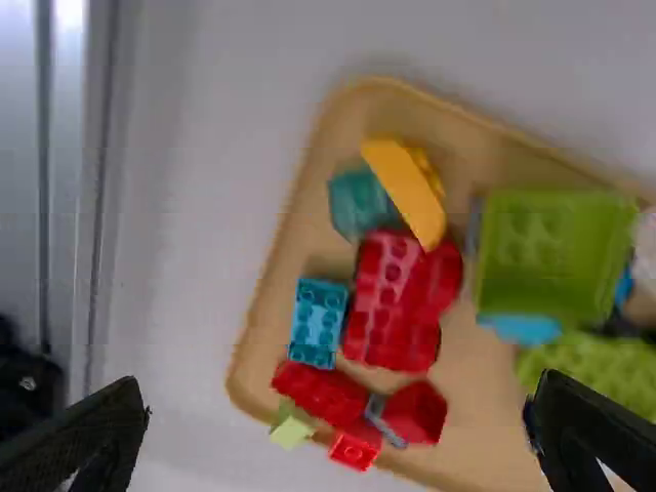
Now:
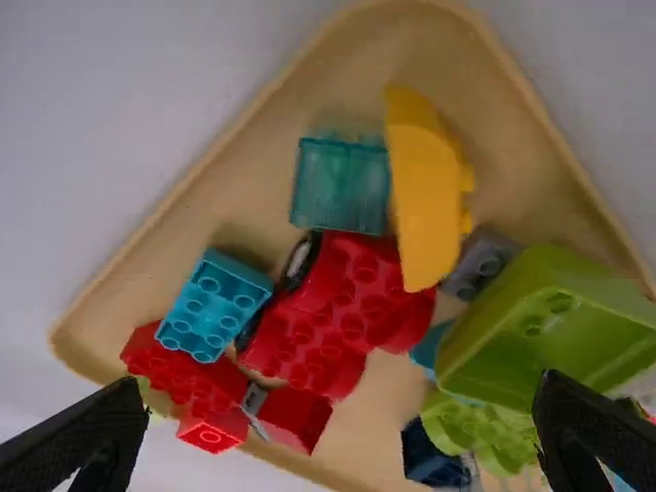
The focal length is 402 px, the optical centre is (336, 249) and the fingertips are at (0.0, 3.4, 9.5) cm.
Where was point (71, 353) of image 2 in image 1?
[244, 400]
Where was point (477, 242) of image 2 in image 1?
[471, 208]
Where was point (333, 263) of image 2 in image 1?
[375, 252]
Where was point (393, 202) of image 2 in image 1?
[391, 198]
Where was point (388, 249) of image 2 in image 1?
[409, 232]
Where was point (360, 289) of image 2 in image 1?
[401, 264]
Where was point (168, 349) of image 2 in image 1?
[297, 362]
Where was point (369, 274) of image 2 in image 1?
[402, 251]
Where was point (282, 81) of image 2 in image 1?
[305, 157]
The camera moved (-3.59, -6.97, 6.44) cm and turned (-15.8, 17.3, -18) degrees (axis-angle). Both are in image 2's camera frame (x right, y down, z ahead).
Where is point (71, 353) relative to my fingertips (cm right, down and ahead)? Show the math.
In image 1: (244, 400)
Lens distortion: small
With the camera's turn undone = (244, 400) rotated by (15.8, -17.3, 18) degrees = (83, 238)
Disparity in y = 238 − 353 = -115 px
Pixels from centre = 238 − 249 = -11 px
Depth = (focal length × move down − pixels from centre × move ahead) / disparity = (402 × (-6.97) − (-11) × 6.44) / (-115) = (-2801.94 − (-70.84)) / (-115) = -2731.1 / (-115) = 23.7 cm
Right of the camera ≈ -15.9 cm
Down from the camera ≈ 6.2 cm
Offset = (right, down, depth) − fingertips = (-15.9, 6.2, 23.7) − (0.0, 3.4, 9.5) = (-15.9, 2.8, 14.2) cm
Between the fingers? no
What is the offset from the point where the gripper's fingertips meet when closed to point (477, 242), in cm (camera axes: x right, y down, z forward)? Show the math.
In image 1: (471, 208)
Lens distortion: small
With the camera's turn undone = (471, 208) rotated by (15.8, -17.3, 18) degrees = (373, 123)
Disparity in y = 123 − 242 = -119 px
Pixels from centre = 123 − 249 = -126 px
Depth = (focal length × move down − pixels from centre × move ahead) / disparity = (402 × (-6.97) − (-126) × 6.44) / (-119) = (-2801.94 − (-811.44)) / (-119) = -1990.5 / (-119) = 16.7 cm
Right of the camera = (x − centre x) × depth / focal length = (477 − 336) × 16.7 / 402 = 5.9 cm
Down from the camera = (y − centre y) × depth / focal length = (242 − 249) × 16.7 / 402 = -0.3 cm
Offset = (right, down, depth) − fingertips = (5.9, -0.3, 16.7) − (0.0, 3.4, 9.5) = (5.9, -3.7, 7.2) cm
Between the fingers? no
